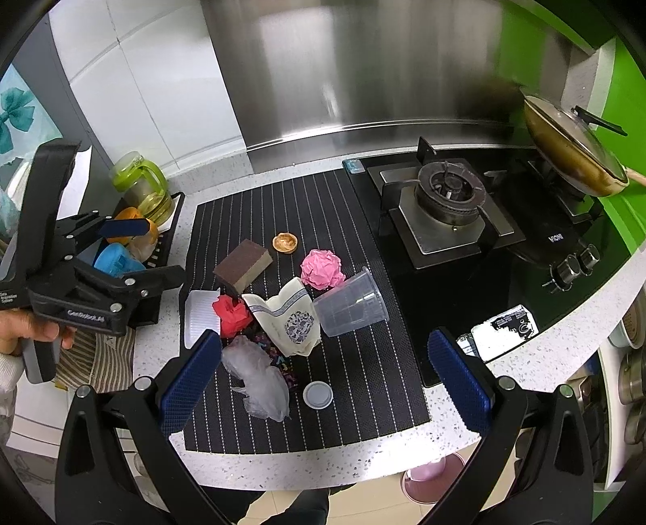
I need to know: is the spot at 380,256 nearer the camera than the striped mat at 355,387 is? (yes/no)
=> no
What's the camera depth reading for the pink paper ball at 321,269? Round it.
=> Looks like 0.29 meters.
What's the z-distance of the spot at 175,101 from the camera? Round it.
=> Roughly 0.31 meters from the viewpoint.
Does the camera see the spot at 394,114 from a shorter distance than the spot at 129,212? (yes/no)
=> no
What distance is the spot at 522,167 from the camera at? Round it.
=> Looks like 0.41 meters.
